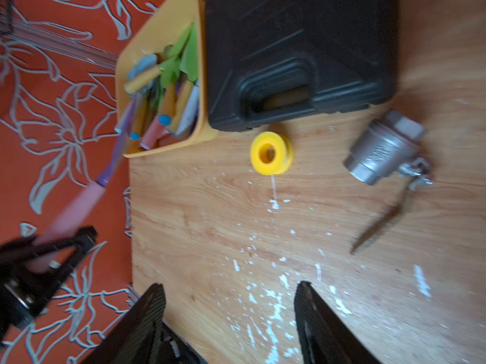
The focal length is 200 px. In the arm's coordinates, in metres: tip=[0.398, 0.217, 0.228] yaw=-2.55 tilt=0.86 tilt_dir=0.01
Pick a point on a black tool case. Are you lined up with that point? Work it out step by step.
Black tool case: pixel (300, 57)
Spot straight below the gripper: (354, 219)
Offset right in the image ≈ -0.037 m
Offset up in the image ≈ 0.164 m
Image right, in the arm's axes = (cos(yaw), sin(yaw)) = (cos(-2.55), sin(-2.55)) = (-0.830, -0.558)
Image up, in the arm's axes = (-sin(yaw), cos(yaw)) = (0.558, -0.830)
Move = offset right × image right + offset up × image up = -0.037 × (-0.830, -0.558) + 0.164 × (0.558, -0.830) = (0.122, -0.115) m
Target = tip + move = (0.398, 0.217) + (0.122, -0.115) = (0.520, 0.102) m
Distance to move = √(0.122² + (-0.115)²) = 0.168 m
Lined up (within 0.02 m)? 0.168 ≥ 0.02, so no
